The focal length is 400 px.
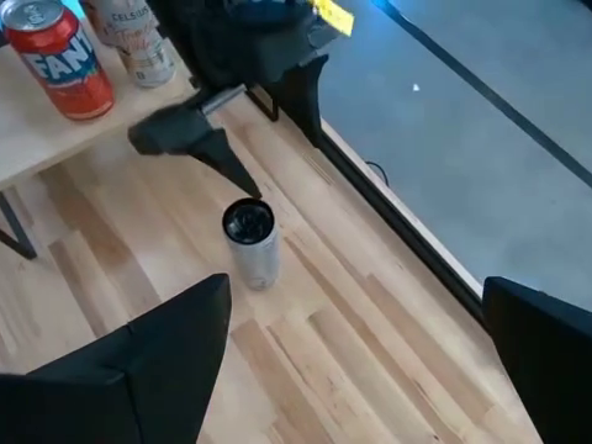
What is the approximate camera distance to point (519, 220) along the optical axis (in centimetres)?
156.4

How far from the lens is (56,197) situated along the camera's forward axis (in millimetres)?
609

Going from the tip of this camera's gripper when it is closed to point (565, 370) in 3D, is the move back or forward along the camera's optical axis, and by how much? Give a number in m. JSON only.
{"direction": "back", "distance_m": 0.035}

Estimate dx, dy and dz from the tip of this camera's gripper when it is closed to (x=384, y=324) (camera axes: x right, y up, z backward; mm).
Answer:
(99, -119, -419)

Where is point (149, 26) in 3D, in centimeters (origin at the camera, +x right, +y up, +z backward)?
(-15.7, 21.2, -44.5)

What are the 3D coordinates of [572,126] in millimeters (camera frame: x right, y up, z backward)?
(1323, 457, -1792)

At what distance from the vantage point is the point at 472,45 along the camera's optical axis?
2.039 metres

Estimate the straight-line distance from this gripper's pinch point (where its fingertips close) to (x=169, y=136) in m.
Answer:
0.205

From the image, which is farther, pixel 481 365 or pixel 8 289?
pixel 8 289

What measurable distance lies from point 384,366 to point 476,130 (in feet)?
5.194

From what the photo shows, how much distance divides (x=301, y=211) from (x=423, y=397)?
0.302 m

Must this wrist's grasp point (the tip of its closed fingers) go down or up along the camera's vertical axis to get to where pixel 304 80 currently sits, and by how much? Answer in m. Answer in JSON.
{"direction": "up", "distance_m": 0.135}

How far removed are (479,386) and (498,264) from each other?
1.130 metres

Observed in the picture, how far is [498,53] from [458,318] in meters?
1.990

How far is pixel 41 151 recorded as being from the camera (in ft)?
1.531

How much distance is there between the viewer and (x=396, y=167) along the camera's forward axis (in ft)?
5.507

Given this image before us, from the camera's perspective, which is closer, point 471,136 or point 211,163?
point 211,163

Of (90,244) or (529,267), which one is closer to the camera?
(90,244)

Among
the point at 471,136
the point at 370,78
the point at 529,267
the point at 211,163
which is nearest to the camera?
the point at 211,163

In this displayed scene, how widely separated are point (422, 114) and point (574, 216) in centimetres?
78.7

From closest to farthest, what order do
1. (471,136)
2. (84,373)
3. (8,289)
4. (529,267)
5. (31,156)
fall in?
(84,373) < (31,156) < (8,289) < (529,267) < (471,136)

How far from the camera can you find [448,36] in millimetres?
2065

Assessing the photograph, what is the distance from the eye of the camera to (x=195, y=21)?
0.265 metres

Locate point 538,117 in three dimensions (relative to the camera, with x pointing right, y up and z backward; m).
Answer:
(1.161, 0.499, -1.813)

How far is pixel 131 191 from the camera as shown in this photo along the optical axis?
615 millimetres

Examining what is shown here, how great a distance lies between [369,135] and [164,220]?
1.330 m

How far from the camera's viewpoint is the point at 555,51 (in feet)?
6.663
